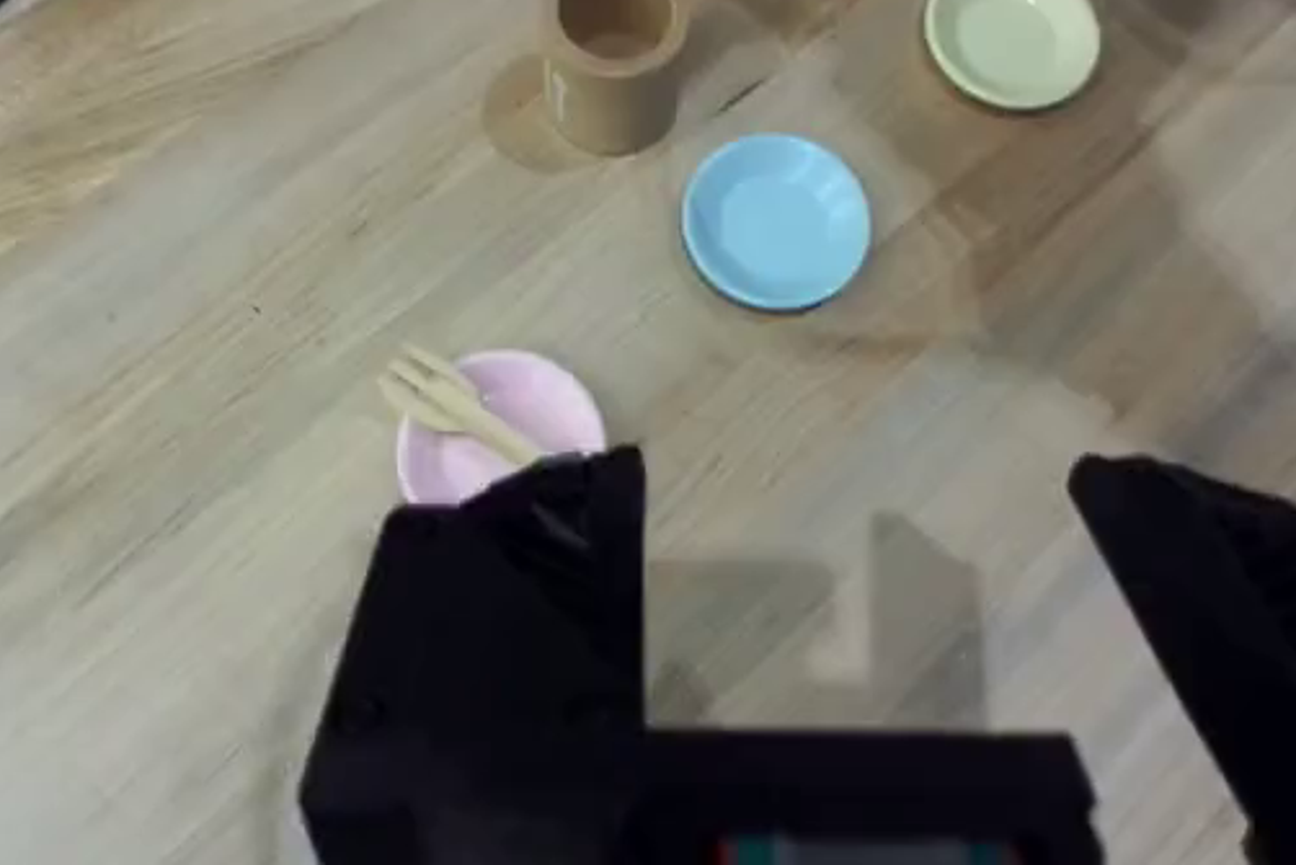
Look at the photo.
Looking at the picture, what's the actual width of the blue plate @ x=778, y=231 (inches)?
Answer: about 3.1in
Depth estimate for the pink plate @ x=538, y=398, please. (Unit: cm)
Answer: about 36.9cm
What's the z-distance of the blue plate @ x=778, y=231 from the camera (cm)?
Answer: about 39.8cm
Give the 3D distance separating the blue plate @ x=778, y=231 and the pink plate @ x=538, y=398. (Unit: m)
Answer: about 0.125m
